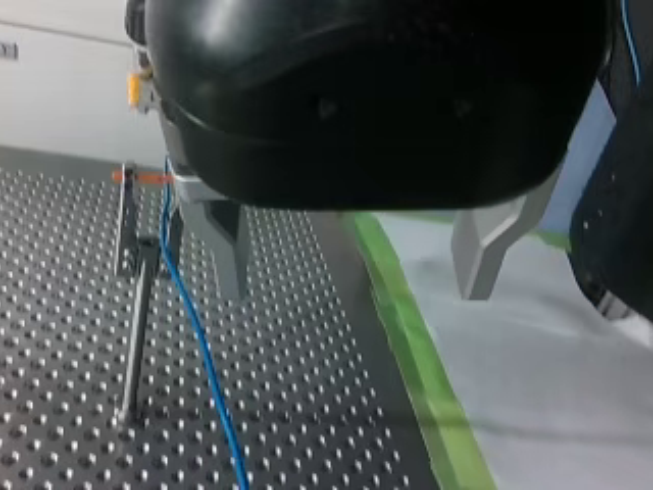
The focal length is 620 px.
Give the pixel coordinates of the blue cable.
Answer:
(201, 335)

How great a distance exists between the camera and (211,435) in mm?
380

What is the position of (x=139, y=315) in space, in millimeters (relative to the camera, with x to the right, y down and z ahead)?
(-105, 39, 343)

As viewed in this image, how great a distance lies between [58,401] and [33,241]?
0.645 feet

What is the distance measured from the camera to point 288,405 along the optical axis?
421mm

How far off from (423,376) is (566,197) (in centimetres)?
57.2

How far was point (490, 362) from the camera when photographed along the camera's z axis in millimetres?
542

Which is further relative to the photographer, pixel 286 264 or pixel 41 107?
pixel 41 107

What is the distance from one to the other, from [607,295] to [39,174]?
2.148 feet

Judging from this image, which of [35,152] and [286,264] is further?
[35,152]

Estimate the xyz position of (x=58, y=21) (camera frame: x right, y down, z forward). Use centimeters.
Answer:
(-44.7, -37.2, 103.5)

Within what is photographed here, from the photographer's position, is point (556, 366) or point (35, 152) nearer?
point (556, 366)

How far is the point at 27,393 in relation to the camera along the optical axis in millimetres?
375

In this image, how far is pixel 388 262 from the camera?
0.651 m

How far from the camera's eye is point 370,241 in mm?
684

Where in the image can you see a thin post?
[135, 307]

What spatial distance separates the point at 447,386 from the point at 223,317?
0.186m

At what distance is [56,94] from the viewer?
1.075m

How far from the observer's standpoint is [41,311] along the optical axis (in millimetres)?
445
